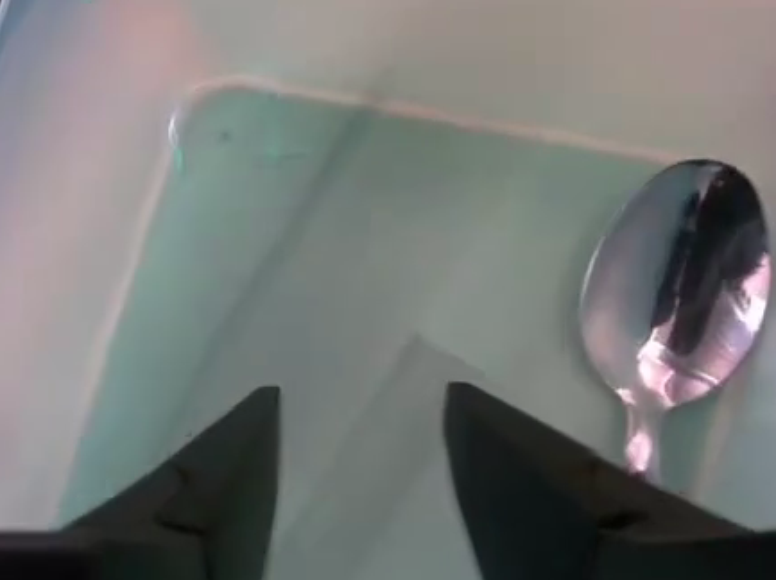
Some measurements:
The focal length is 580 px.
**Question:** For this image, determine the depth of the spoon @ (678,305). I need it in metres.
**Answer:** 0.136 m

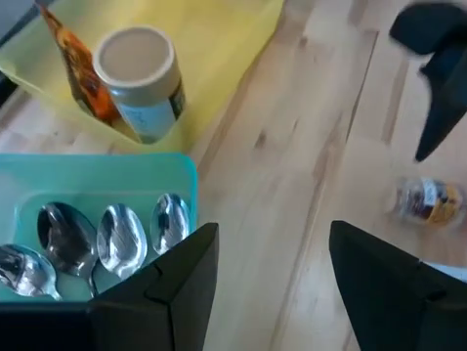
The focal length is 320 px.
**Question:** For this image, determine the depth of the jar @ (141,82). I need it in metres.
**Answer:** 0.219 m

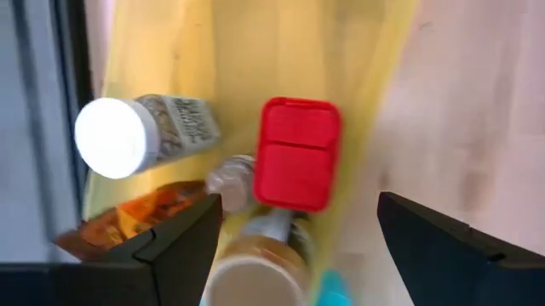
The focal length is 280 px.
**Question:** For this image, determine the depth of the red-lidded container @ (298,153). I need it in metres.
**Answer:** 0.157 m

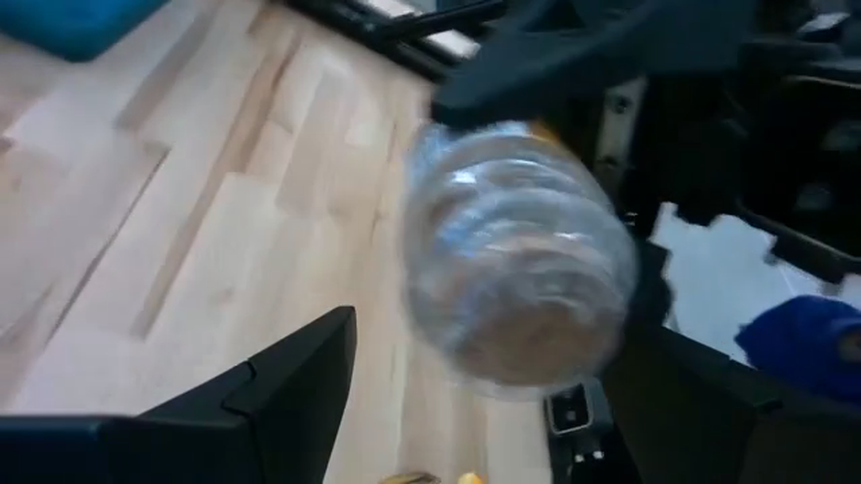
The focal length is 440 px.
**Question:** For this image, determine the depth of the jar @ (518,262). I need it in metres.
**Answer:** 0.063 m

